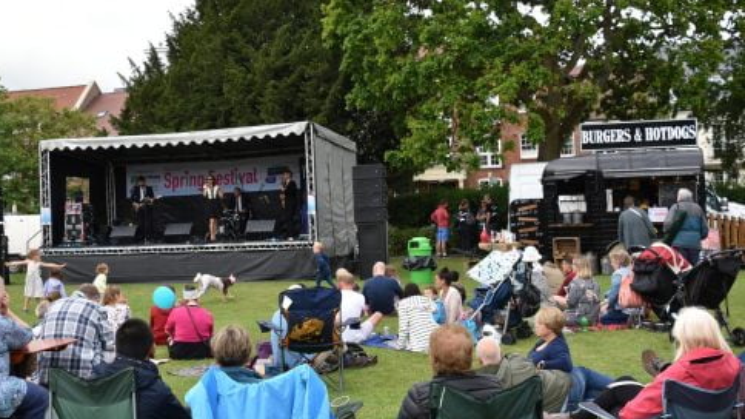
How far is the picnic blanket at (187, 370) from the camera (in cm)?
786.7
